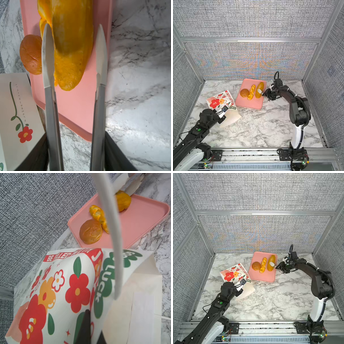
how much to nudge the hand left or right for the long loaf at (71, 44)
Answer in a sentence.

For the fingers to line up with the long loaf at (71, 44), the hand should shift 0.006m to the left.

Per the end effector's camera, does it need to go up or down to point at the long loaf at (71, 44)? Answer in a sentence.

Seen from the hand camera, aiming at the long loaf at (71, 44) calls for a shift up.

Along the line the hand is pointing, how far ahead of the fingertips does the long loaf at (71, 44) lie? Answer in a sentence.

Depth-wise, along the approach, the long loaf at (71, 44) lies in front of the fingers by 0.081m.

